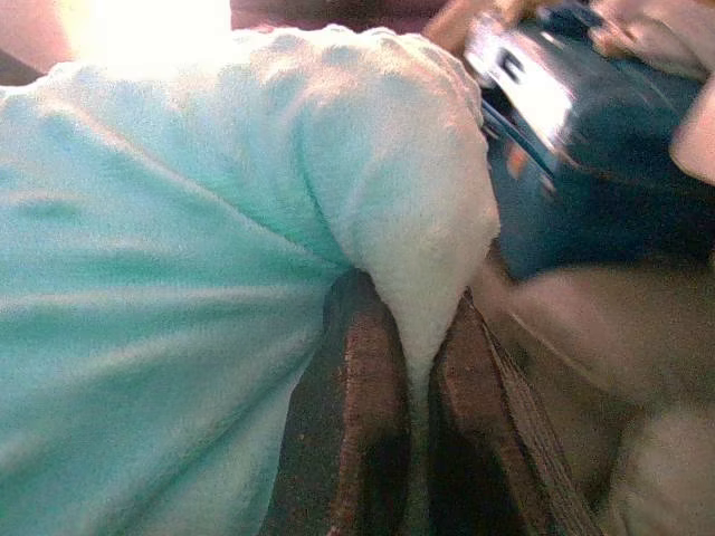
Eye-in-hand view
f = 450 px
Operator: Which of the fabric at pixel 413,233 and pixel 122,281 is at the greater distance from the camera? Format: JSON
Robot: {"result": "pixel 122,281"}
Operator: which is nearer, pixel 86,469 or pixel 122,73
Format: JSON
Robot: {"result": "pixel 86,469"}
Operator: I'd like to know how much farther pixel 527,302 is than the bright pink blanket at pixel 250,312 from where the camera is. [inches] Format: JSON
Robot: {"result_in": null}
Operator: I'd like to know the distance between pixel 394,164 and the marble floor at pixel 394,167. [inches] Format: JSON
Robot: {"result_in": null}
